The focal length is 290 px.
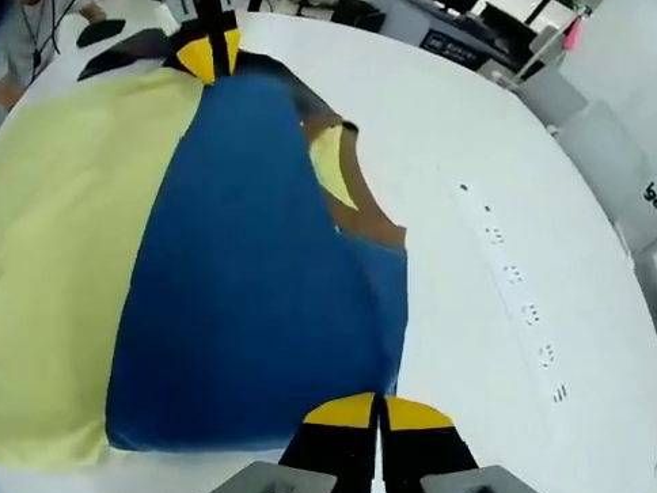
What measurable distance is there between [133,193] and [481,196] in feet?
1.032

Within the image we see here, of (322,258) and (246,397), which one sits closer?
(246,397)

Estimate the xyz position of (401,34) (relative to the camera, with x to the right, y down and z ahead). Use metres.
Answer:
(0.466, -1.594, 1.664)

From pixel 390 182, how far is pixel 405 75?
28.5 cm

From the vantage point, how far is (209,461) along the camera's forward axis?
0.331 ft

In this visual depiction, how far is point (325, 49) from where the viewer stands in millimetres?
365

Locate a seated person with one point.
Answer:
(35, 26)

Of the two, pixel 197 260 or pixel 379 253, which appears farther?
pixel 379 253

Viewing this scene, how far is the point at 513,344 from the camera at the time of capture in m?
0.184

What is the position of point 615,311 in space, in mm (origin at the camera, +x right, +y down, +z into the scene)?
(446, 97, 271)

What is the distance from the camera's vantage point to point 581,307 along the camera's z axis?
24.1 centimetres

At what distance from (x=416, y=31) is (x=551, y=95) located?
3.619 feet

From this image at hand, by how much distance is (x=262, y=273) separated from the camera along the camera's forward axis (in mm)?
153

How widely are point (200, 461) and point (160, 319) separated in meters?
0.073

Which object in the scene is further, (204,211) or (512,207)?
(512,207)

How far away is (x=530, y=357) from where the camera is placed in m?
0.182

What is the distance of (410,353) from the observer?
0.160 meters

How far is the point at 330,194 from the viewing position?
7.69 inches
